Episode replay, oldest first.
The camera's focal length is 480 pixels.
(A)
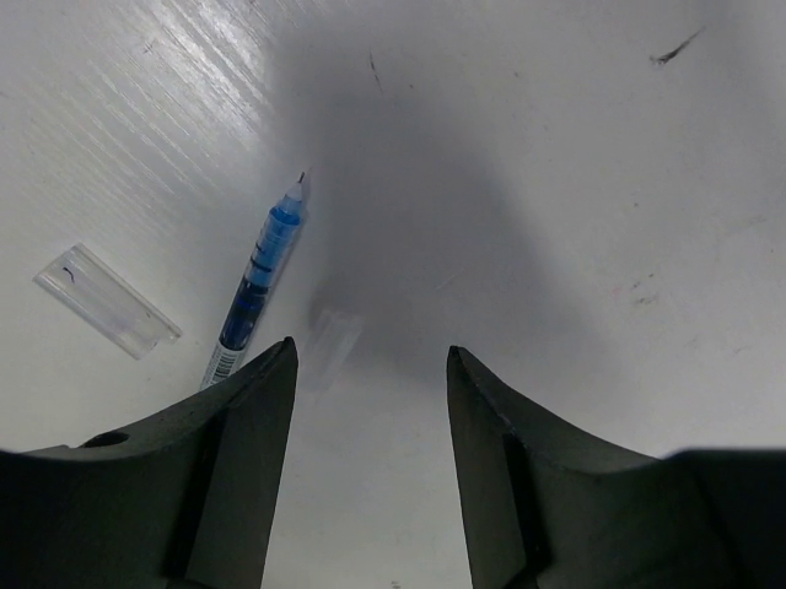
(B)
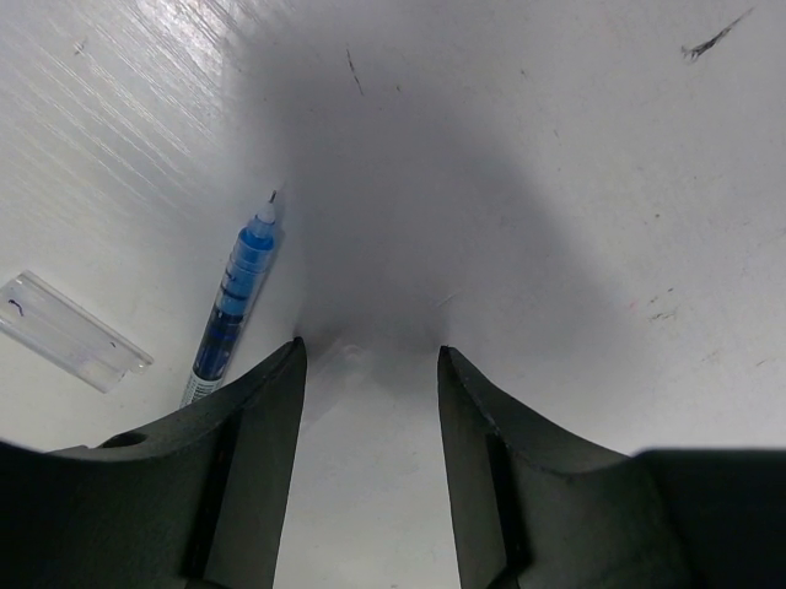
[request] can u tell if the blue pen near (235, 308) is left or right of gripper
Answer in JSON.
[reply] {"value": "left"}
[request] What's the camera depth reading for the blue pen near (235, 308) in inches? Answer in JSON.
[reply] {"value_in": 5.2}
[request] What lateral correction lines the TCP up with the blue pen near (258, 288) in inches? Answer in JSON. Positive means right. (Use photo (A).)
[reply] {"right_in": -1.4}
